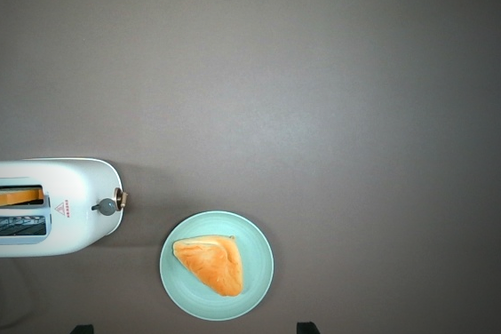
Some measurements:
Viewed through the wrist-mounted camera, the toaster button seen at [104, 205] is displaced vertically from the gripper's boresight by 0.9 centimetres up.
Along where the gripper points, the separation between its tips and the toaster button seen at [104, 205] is 32.3 centimetres.
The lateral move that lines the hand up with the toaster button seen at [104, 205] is 15.3 centimetres left.
